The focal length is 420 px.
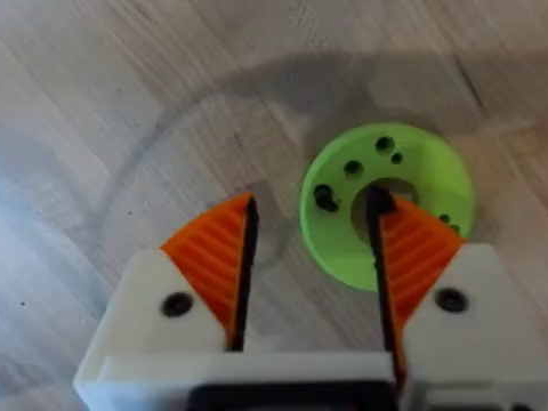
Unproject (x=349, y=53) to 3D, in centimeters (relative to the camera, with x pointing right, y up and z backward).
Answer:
(3.9, 7.9, -21.2)

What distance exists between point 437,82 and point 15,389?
304 millimetres

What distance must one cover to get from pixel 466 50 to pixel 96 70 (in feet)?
0.629

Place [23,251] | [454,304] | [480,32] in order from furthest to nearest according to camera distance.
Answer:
[23,251]
[480,32]
[454,304]

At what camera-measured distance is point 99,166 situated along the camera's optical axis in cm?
23.3

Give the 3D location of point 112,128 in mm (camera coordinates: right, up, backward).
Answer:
(-86, 41, -229)

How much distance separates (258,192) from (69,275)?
11.9cm

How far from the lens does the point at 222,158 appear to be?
0.748ft

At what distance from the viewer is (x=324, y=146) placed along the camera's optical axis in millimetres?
223

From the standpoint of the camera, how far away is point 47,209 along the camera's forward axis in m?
0.240

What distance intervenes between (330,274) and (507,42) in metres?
0.155

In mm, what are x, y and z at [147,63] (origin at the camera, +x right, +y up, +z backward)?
(-65, 74, -220)

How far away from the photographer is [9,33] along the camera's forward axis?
222mm

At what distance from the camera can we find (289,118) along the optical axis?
8.71 inches

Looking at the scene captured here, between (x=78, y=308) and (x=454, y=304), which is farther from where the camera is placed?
(x=78, y=308)

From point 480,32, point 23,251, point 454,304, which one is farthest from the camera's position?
point 23,251

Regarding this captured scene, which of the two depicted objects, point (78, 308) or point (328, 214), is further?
point (78, 308)

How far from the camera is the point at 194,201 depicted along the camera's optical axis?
0.768ft

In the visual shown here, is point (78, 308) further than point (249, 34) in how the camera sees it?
Yes

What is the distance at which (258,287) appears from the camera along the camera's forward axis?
24.2 centimetres

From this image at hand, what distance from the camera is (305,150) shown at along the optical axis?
22.4 centimetres

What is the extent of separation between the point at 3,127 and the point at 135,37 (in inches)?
3.41

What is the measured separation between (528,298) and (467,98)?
122 mm
